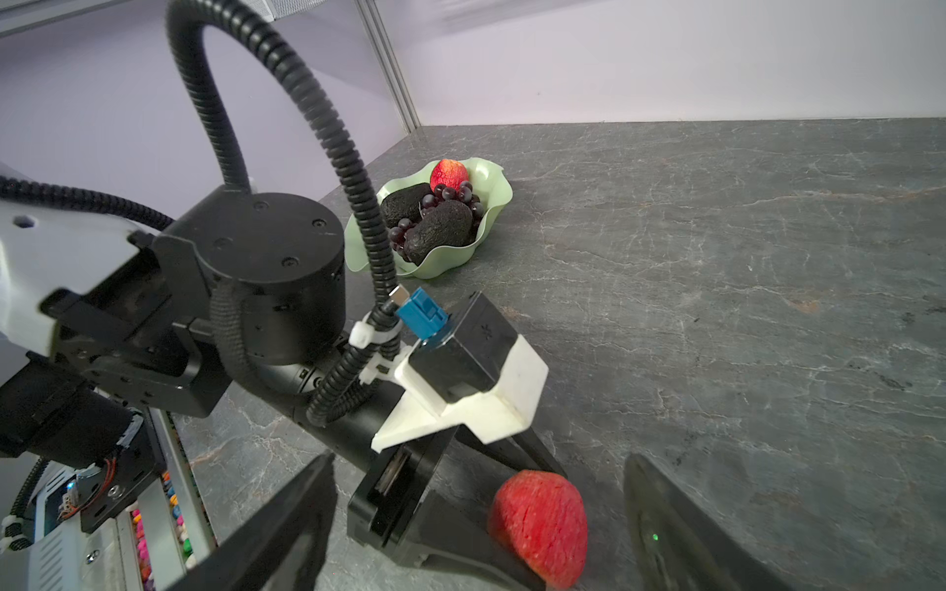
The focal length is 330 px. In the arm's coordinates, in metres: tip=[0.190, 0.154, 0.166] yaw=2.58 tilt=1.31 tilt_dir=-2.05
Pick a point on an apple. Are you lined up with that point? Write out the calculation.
Apple: pixel (540, 516)
Spot straight below the gripper: (551, 575)
Gap right in the image: about 0.004 m
Gap up in the image: about 0.016 m
Image right, in the arm's axes = (cos(yaw), sin(yaw)) = (cos(2.58), sin(2.58)) = (-0.846, 0.533)
Image up, in the arm's axes = (-sin(yaw), cos(yaw)) = (-0.533, -0.846)
Move = gap right * image right + gap up * image up = 0.004 * (-0.846, 0.533) + 0.016 * (-0.533, -0.846) = (-0.012, -0.011) m
Goal = tip + move = (0.190, 0.154) + (-0.012, -0.011) = (0.178, 0.143) m
Length of the move = sqrt((-0.012)^2 + (-0.011)^2) = 0.016 m
Lined up (within 0.02 m)? 0.016 < 0.02, so yes
